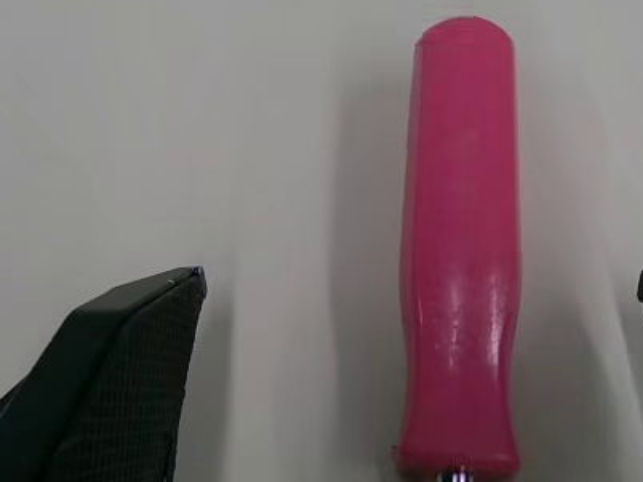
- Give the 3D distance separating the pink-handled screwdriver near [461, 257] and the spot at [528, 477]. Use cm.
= 3.5
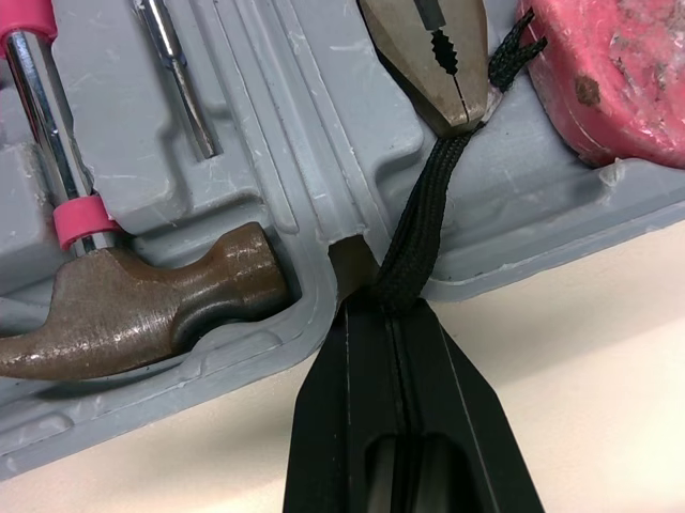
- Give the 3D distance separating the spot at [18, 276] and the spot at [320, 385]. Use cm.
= 7.6
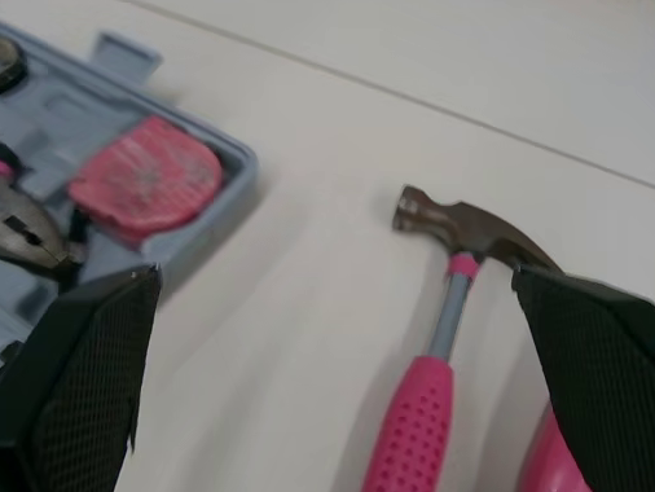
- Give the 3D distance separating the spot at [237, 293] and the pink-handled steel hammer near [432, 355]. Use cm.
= 7.7
